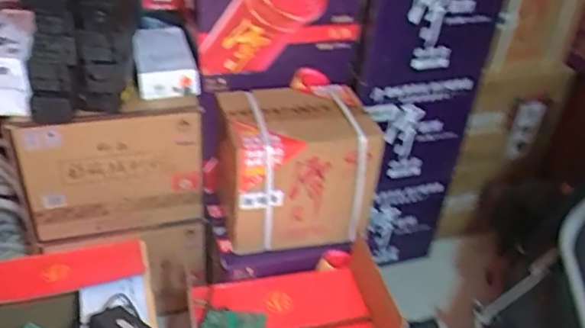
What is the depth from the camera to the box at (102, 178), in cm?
124.1
